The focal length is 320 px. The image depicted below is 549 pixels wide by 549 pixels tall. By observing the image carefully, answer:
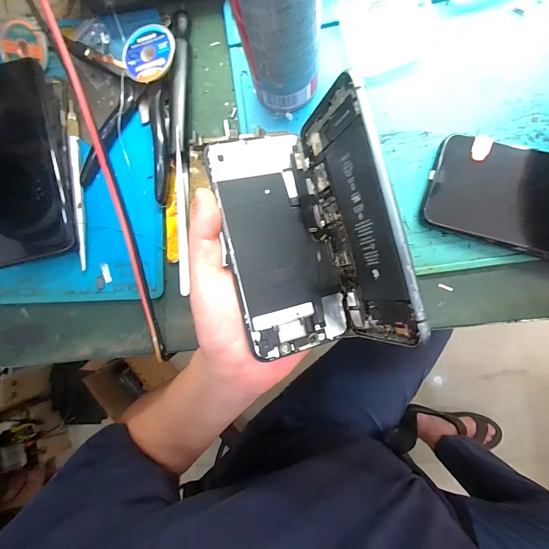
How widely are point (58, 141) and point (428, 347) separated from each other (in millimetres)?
533

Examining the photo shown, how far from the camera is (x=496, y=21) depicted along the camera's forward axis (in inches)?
9.28

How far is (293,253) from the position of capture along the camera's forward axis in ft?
0.718

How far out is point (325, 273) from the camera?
22.2 centimetres

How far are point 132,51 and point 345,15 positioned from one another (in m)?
0.172

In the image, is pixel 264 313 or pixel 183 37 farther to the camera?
pixel 183 37

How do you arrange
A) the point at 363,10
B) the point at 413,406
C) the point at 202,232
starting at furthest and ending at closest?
the point at 413,406 > the point at 363,10 > the point at 202,232

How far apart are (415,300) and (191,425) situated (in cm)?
22.8

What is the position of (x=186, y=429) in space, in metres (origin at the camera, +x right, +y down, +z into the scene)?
(-0.079, 0.139, 0.290)

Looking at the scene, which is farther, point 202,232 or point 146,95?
point 146,95

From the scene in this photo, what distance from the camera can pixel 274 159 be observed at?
0.219 m

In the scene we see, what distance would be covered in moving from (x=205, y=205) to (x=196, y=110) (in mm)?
124

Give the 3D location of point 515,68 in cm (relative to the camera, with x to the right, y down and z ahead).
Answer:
(18.0, -15.4, 23.5)

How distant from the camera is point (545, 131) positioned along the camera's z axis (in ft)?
0.765

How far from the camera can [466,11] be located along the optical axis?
238 mm

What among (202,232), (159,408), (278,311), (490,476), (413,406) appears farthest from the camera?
(413,406)

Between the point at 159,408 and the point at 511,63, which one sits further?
the point at 159,408

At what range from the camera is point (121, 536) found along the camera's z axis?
0.212m

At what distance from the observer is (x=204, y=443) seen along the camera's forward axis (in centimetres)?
30.3

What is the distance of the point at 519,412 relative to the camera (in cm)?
91.8

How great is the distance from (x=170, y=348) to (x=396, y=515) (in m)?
0.261

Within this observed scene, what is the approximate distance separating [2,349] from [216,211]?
24.1cm

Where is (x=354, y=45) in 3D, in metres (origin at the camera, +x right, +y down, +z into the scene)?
(0.062, -0.178, 0.245)
